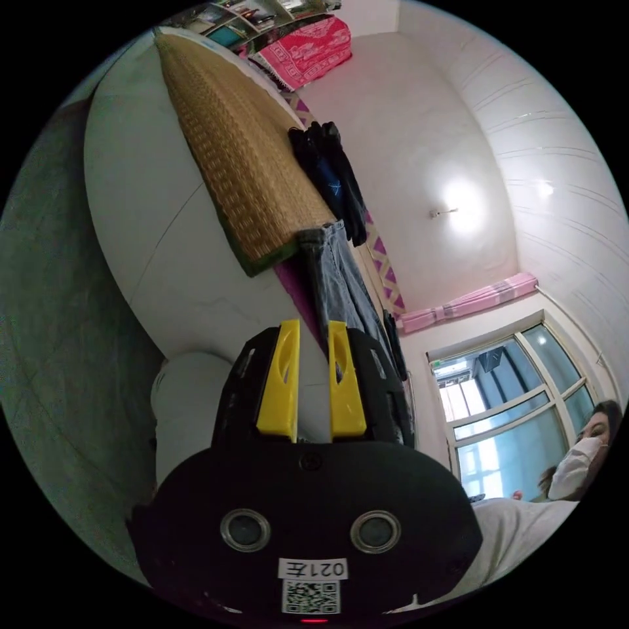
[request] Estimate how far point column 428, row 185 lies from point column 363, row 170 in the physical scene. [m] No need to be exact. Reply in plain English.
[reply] They're about 0.7 meters apart.
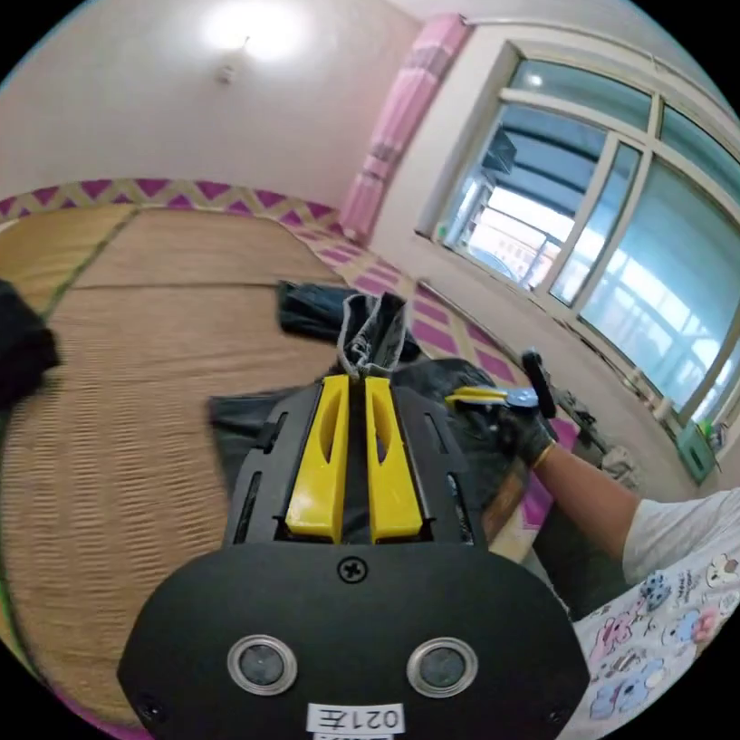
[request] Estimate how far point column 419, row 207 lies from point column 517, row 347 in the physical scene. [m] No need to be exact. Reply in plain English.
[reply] They're about 1.0 meters apart.
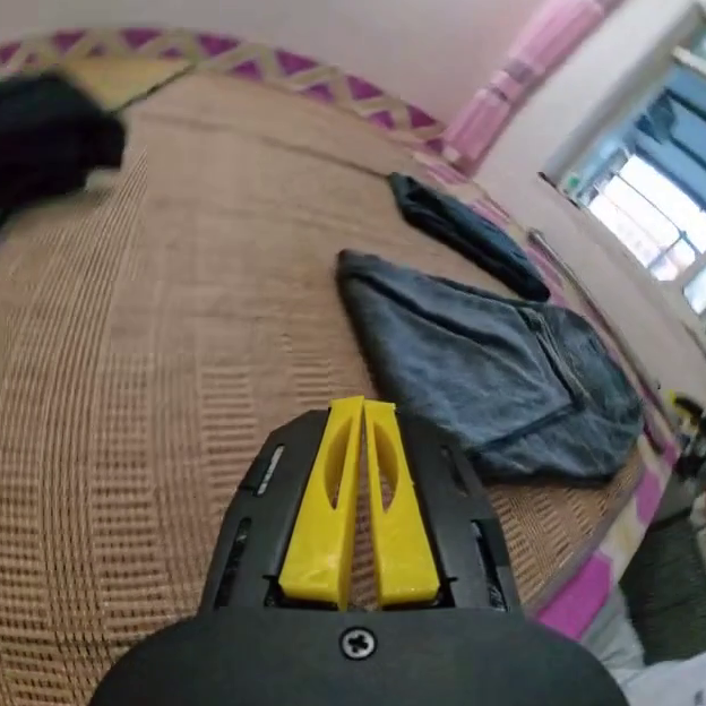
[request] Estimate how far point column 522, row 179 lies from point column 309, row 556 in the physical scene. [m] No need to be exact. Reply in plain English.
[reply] They're about 1.8 meters apart.
